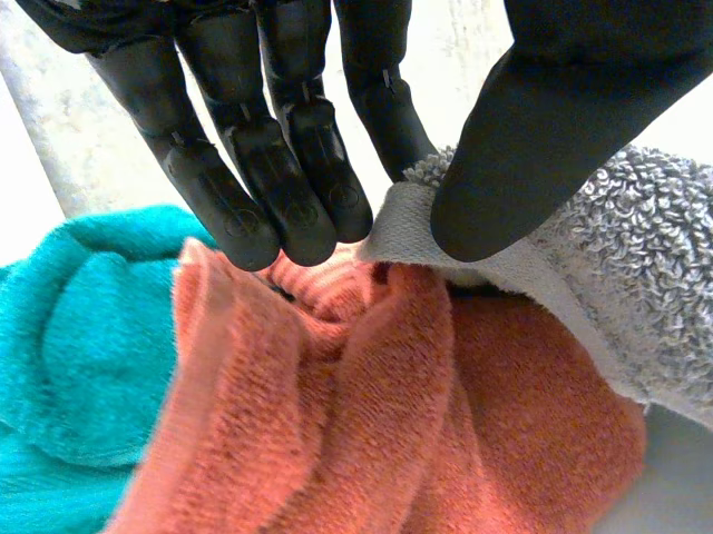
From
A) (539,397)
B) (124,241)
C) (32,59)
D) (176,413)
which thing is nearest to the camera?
(176,413)

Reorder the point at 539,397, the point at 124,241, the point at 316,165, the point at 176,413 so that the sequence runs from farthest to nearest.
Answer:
the point at 124,241 > the point at 539,397 > the point at 316,165 > the point at 176,413

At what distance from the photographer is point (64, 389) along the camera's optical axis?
20.3 centimetres

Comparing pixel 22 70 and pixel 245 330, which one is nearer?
pixel 245 330

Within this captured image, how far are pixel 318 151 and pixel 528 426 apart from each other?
13.3cm

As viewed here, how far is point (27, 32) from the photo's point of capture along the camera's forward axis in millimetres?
511

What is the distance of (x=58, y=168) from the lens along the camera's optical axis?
1.806 ft

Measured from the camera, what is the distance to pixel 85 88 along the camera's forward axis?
53.2cm

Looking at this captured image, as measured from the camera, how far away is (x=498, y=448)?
166 millimetres

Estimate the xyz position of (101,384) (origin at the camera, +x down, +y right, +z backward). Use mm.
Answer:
(56, -125, -212)

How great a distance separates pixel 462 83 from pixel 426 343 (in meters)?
0.545

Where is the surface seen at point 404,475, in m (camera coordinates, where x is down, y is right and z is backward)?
(0.058, 0.013, -0.124)

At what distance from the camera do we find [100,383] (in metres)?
0.212

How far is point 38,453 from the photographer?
0.630ft

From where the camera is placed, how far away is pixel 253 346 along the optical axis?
4.09 inches

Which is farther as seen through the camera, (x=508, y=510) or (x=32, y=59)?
(x=32, y=59)

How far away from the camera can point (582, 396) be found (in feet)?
0.600

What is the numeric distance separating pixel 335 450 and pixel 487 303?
4.03 inches

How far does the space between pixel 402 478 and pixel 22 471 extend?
174 mm

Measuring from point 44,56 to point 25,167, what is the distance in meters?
0.135

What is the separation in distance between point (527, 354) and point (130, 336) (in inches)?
7.63

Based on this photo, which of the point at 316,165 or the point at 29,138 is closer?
the point at 316,165

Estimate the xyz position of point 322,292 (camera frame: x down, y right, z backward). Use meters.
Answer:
(0.010, -0.016, -0.202)
